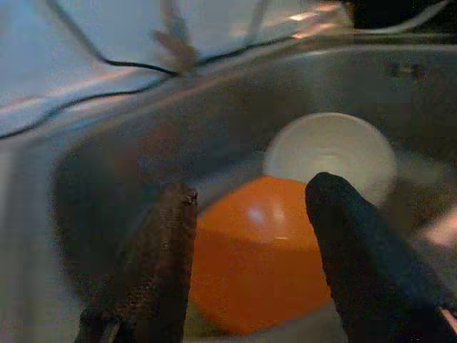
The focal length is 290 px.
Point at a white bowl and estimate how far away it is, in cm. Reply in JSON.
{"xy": [335, 143], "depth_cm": 42.2}
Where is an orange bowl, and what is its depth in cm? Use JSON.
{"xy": [267, 221], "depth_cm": 34.9}
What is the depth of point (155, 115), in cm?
40.8
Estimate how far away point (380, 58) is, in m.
0.429
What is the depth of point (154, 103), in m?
0.409
